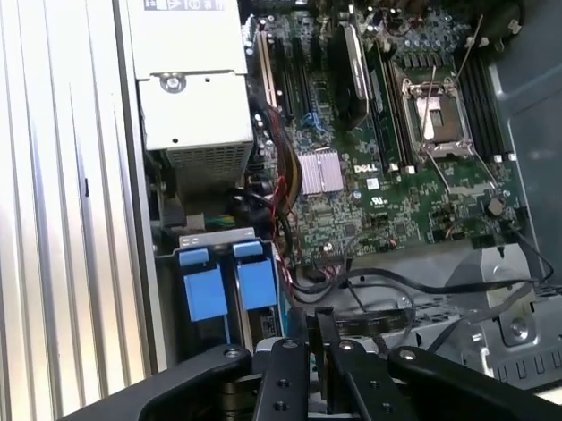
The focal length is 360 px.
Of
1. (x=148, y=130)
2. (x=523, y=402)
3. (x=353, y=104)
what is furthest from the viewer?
(x=353, y=104)

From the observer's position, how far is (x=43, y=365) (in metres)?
0.303

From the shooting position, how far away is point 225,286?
21.5 centimetres

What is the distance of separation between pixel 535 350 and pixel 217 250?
0.958ft

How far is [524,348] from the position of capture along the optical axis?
0.989ft

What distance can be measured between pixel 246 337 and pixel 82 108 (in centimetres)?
29.2

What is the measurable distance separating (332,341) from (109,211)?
293 millimetres

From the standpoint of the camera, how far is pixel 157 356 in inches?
7.07

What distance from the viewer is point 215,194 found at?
34.0cm

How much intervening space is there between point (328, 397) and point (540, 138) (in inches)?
16.67

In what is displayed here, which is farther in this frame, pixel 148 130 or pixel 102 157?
pixel 102 157

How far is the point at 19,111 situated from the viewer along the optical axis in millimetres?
338

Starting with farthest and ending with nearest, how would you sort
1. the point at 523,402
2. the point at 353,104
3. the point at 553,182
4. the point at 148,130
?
1. the point at 553,182
2. the point at 353,104
3. the point at 148,130
4. the point at 523,402

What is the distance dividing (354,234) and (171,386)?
0.996ft

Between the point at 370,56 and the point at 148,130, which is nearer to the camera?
the point at 148,130

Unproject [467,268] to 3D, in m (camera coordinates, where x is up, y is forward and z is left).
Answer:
(-0.054, 0.323, -0.172)

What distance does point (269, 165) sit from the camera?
0.362 meters

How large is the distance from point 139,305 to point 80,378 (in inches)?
3.03

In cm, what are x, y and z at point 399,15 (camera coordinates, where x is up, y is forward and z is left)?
(23.2, 42.0, -14.1)

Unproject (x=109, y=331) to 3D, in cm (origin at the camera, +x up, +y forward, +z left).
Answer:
(-11.1, 32.1, 15.7)

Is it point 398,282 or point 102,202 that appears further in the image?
point 398,282

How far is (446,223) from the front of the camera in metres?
0.397

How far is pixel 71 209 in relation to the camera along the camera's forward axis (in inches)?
13.15
